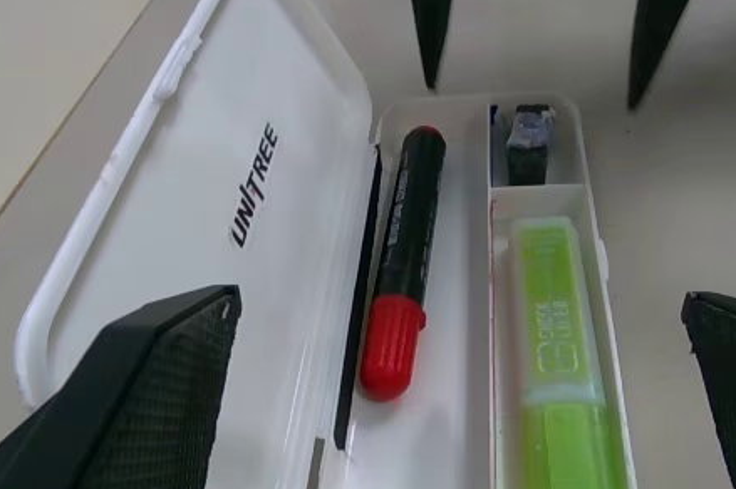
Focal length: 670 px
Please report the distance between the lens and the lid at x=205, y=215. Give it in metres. 0.176 m
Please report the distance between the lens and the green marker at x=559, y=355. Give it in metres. 0.207 m
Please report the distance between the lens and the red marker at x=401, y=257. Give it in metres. 0.228 m
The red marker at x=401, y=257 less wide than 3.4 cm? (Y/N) Y
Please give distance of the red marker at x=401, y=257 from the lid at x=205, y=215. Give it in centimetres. 7.3 cm
